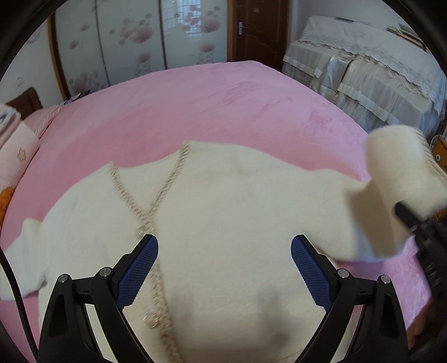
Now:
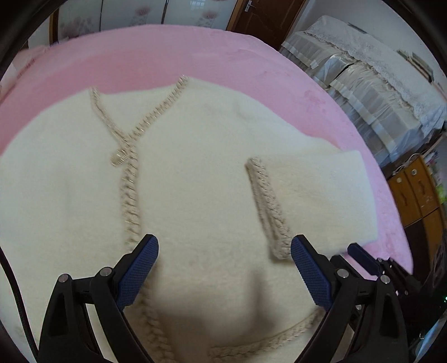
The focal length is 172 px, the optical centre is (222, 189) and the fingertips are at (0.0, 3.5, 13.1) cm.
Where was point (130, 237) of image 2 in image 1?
[156, 293]
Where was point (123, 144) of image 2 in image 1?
[142, 222]
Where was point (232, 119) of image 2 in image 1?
[231, 179]
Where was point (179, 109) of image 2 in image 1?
[184, 178]
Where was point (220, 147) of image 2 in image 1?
[220, 211]
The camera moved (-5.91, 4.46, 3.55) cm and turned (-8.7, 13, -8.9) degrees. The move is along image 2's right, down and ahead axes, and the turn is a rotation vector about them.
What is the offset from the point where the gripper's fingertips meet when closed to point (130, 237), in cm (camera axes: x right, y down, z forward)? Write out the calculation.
In image 1: (156, 293)
Lens distortion: too large to triangulate
Depth ~ 13.5 cm
Right of the camera ~ -8.3 cm
Down from the camera ~ 4.3 cm
Offset = (right, down, depth) - fingertips = (-8.3, 4.3, 13.5) - (0.0, 3.5, 13.1) = (-8.3, 0.8, 0.4) cm
Between the fingers? no
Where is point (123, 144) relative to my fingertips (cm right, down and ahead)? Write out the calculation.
In image 1: (142, 222)
Lens distortion: too large to triangulate
Depth ~ 17.9 cm
Right of the camera ~ -12.0 cm
Down from the camera ~ -5.4 cm
Offset = (right, down, depth) - fingertips = (-12.0, -5.4, 17.9) - (0.0, 3.5, 13.1) = (-12.0, -8.9, 4.8) cm
Between the fingers? no
